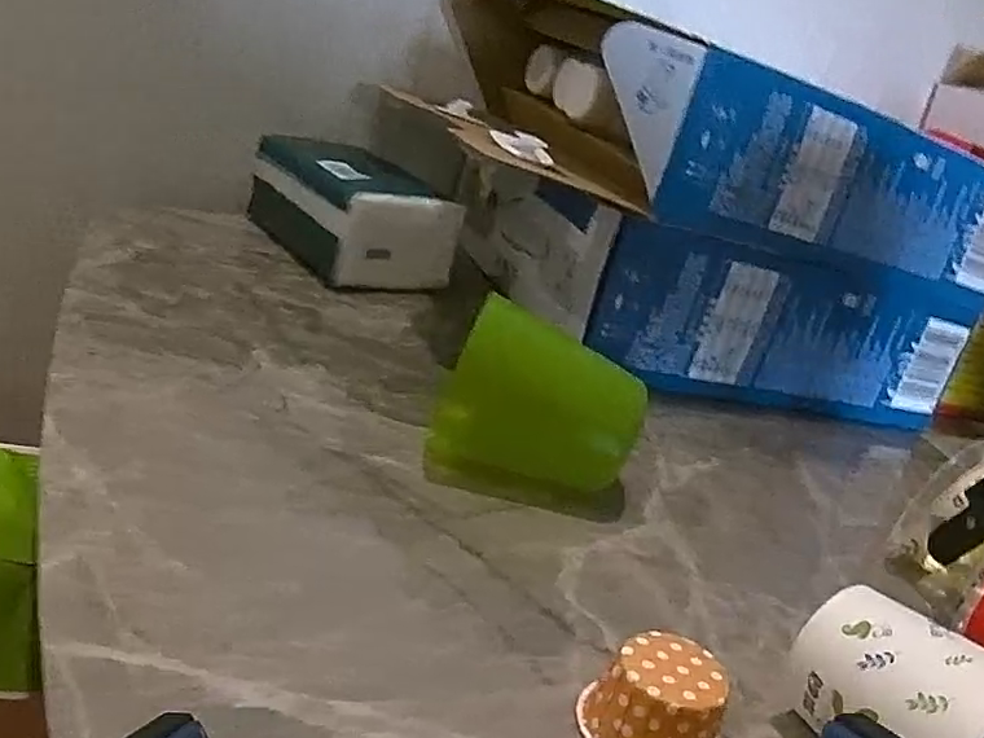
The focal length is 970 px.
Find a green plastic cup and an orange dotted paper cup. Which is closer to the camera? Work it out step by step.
Green plastic cup: pixel (531, 403), depth ~ 40.2 cm
Orange dotted paper cup: pixel (655, 702), depth ~ 28.5 cm
Comparison: 28.5 < 40.2
Closer: orange dotted paper cup
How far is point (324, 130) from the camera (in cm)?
66.3
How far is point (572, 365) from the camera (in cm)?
40.6
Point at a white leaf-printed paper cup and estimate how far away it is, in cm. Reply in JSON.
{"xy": [914, 697], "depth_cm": 28.1}
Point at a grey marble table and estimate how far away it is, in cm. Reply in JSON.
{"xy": [279, 491], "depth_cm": 37.5}
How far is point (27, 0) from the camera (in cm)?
52.5
